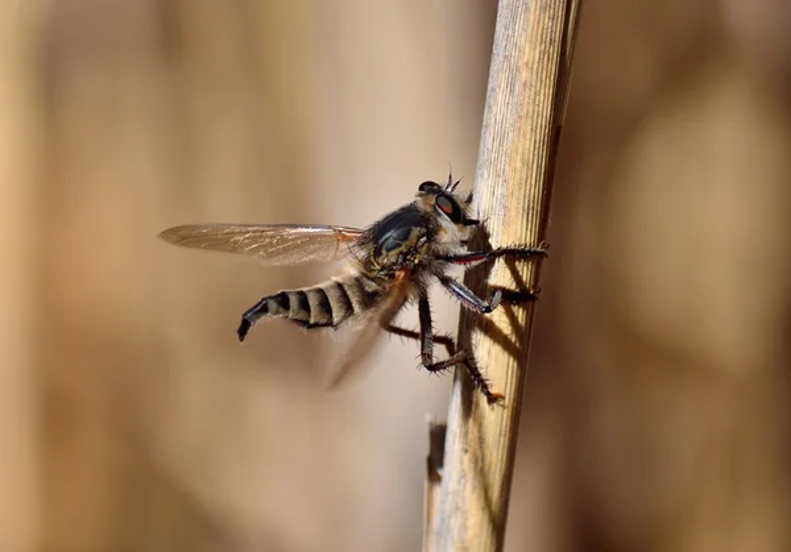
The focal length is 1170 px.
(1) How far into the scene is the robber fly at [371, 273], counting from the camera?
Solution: Approximately 9.1 centimetres.
